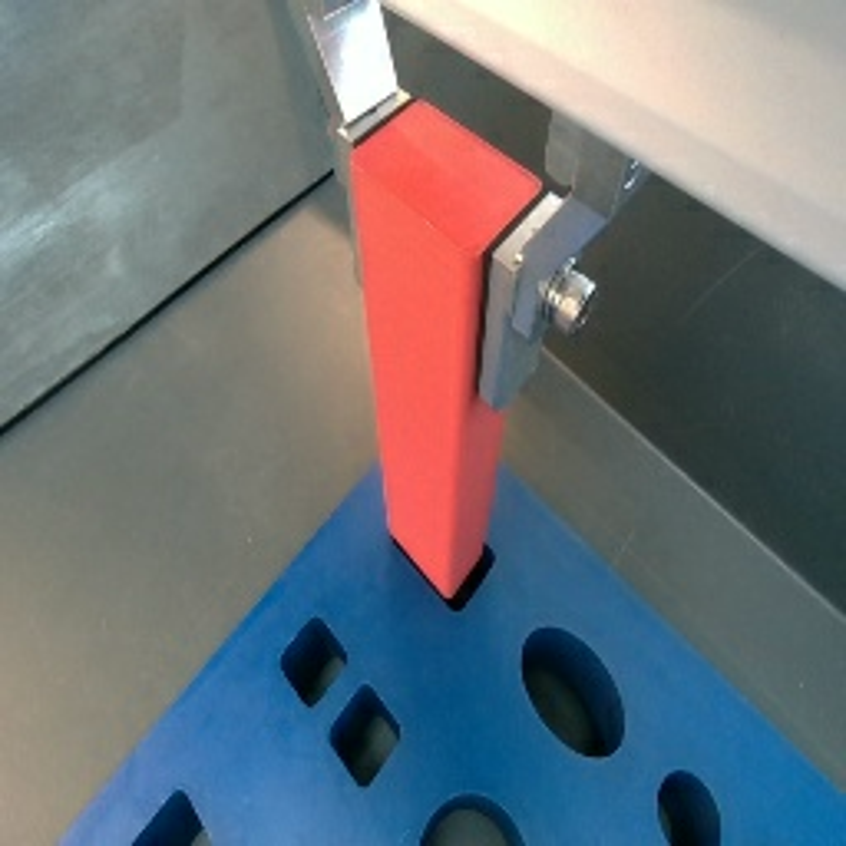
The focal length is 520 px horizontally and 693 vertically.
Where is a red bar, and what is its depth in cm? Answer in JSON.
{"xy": [431, 196], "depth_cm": 11.2}
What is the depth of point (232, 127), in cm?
40.5
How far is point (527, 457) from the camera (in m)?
0.314
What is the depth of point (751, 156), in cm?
6.6
